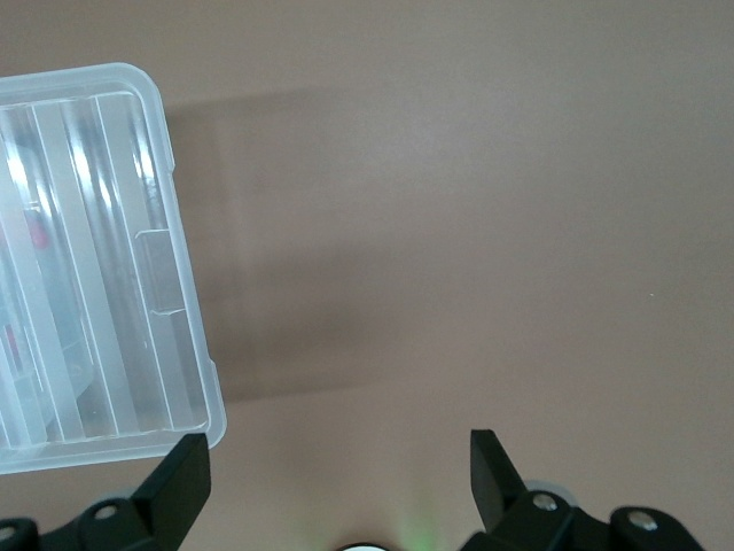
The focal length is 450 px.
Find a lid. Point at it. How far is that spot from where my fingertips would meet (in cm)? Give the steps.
Where the fingertips would meet: pixel (340, 439), depth ~ 16.4 cm
Lid: pixel (123, 280), depth ~ 51.4 cm
Forward = object depth - fingertip depth = 51.4 - 16.4 = 35.0 cm
Right of the fingertips ~ -27.7 cm
Down from the fingertips ~ -5.6 cm
Total distance = sqrt(forward**2 + right**2 + down**2) = sqrt(35.0**2 + (-27.7)**2 + (-5.6)**2) = 45.0 cm
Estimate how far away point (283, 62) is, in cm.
56.3
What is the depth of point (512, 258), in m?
0.616
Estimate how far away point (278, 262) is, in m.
0.615
